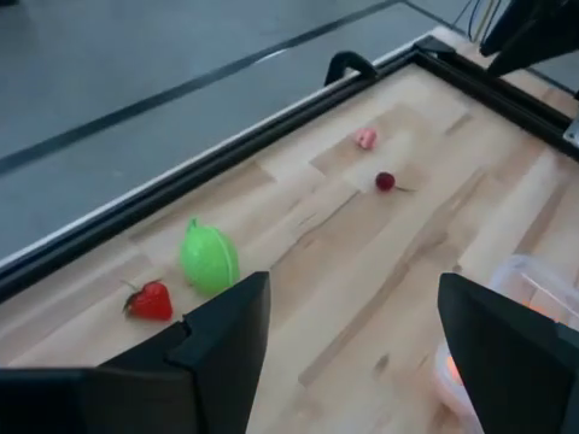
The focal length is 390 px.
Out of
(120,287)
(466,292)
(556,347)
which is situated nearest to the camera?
(556,347)

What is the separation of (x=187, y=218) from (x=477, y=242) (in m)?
0.338

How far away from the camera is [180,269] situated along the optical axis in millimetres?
393

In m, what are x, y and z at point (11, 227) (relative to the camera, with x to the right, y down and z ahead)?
(-0.912, 0.034, 1.351)

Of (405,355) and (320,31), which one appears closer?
(405,355)

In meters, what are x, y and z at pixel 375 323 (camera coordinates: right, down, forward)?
(0.086, 0.105, 0.379)

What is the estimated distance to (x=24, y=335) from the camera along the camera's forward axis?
34.2cm

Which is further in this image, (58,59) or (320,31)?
(320,31)

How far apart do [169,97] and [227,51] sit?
49.3 centimetres

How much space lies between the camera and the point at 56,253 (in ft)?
1.221

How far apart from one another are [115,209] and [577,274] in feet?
1.741

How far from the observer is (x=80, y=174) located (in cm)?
152.0

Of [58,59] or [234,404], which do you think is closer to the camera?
[234,404]

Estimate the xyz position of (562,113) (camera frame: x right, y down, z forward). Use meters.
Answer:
(0.462, -0.175, 0.622)

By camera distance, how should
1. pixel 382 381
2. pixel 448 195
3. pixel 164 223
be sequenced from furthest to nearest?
pixel 448 195, pixel 164 223, pixel 382 381

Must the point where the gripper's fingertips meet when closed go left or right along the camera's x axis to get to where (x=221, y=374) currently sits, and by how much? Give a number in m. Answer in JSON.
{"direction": "left", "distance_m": 0.031}

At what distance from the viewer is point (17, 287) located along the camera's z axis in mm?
359

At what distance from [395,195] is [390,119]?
15.4 centimetres

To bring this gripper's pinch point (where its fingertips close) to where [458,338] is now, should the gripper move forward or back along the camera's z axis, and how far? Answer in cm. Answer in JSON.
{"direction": "back", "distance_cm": 1.9}

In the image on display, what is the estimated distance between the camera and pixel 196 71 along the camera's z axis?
6.535ft

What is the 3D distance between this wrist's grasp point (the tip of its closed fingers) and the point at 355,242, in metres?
0.332

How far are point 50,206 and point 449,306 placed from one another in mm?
1582

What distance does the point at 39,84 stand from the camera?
1.810 meters

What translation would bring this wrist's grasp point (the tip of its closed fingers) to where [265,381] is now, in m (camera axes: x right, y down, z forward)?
(-0.039, 0.122, 0.228)

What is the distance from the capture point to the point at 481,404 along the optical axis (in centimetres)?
8.0

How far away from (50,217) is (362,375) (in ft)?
4.487

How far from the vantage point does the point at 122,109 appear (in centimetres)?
177.1
